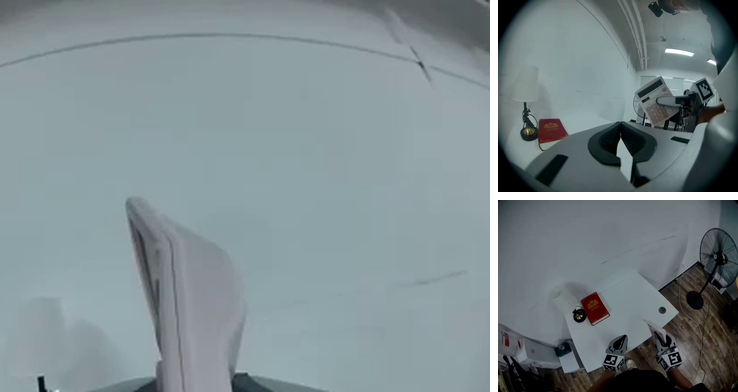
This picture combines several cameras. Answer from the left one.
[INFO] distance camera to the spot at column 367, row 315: 71.7cm
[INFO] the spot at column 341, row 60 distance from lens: 112.8cm
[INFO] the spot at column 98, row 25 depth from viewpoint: 100.0cm
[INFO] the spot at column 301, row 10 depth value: 126.1cm
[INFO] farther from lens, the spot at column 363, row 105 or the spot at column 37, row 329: the spot at column 363, row 105
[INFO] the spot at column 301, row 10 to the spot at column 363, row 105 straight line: 64.7cm
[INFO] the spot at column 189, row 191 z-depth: 76.9cm
